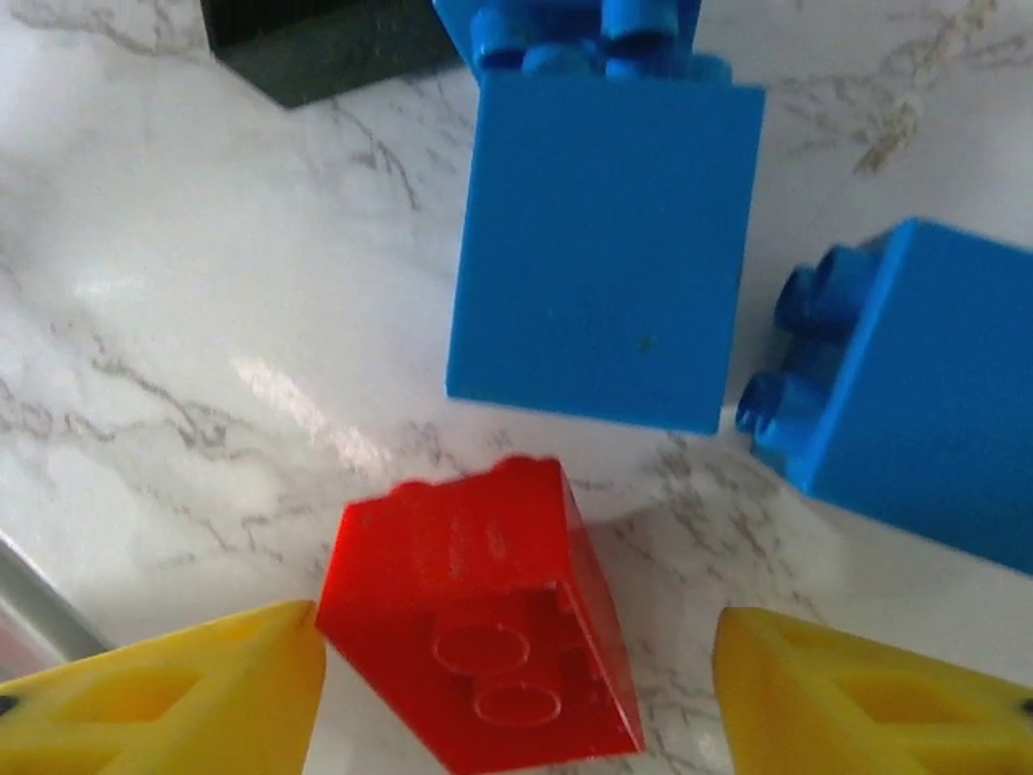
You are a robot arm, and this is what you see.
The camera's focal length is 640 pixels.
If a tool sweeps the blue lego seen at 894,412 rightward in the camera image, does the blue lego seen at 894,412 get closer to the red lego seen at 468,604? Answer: no
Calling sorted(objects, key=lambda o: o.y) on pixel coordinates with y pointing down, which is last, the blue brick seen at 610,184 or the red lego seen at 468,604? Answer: the red lego
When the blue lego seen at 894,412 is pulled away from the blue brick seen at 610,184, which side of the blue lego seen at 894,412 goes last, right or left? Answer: left
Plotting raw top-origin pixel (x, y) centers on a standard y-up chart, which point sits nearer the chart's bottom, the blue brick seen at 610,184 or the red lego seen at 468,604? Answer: the blue brick
